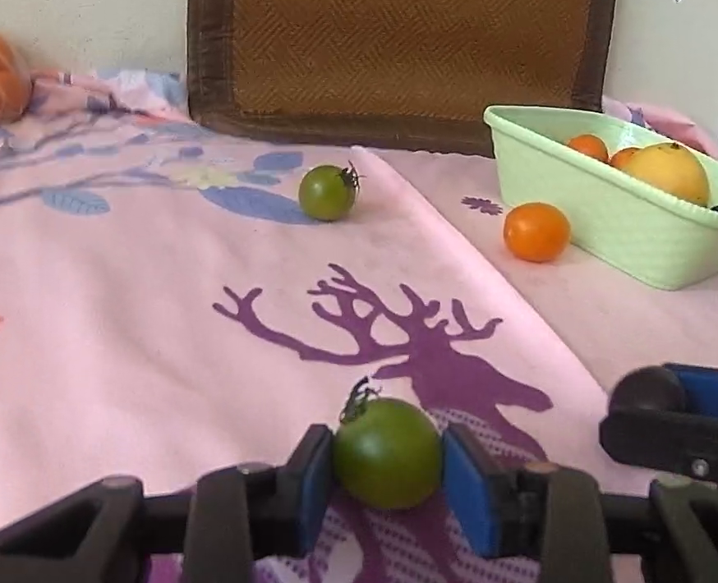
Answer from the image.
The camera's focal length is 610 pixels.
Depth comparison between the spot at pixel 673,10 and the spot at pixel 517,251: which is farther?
spot at pixel 673,10
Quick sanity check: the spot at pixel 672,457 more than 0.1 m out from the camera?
Yep.
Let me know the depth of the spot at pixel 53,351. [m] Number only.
0.189
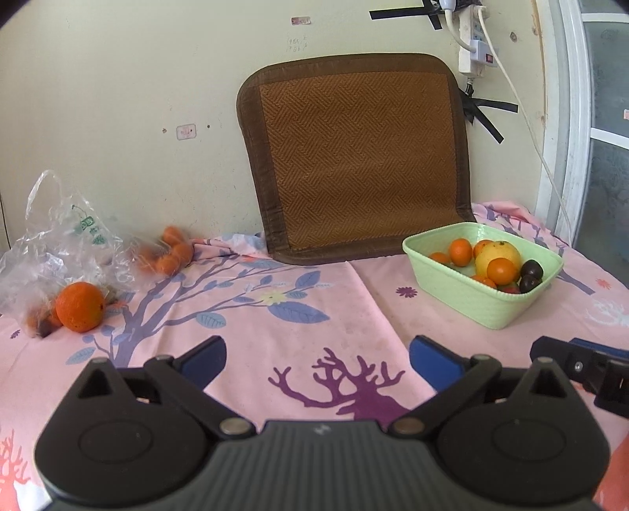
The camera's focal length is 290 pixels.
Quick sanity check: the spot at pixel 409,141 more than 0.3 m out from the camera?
Yep.
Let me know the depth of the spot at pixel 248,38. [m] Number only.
0.348
